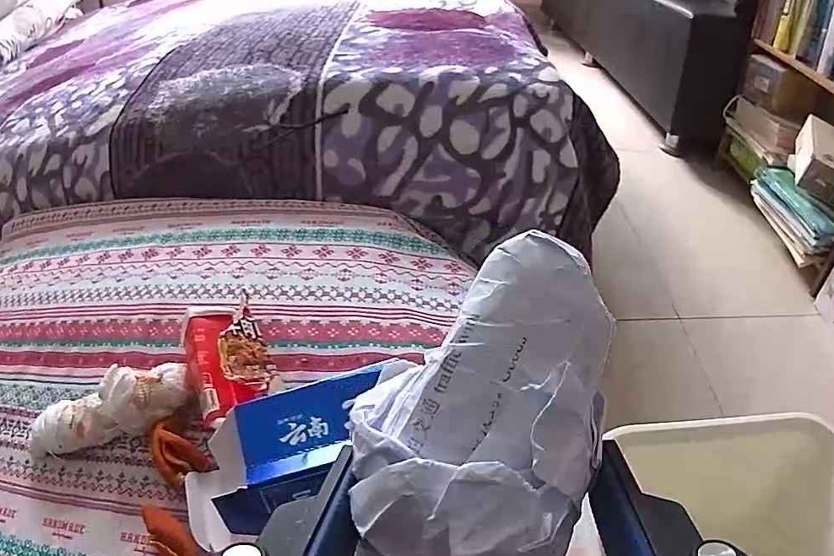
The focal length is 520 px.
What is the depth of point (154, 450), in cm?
25.8
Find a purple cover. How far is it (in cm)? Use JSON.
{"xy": [412, 92], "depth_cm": 49.5}
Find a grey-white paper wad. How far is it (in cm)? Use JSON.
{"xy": [478, 450], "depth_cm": 9.3}
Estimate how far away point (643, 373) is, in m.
0.701
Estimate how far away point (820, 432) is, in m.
0.327
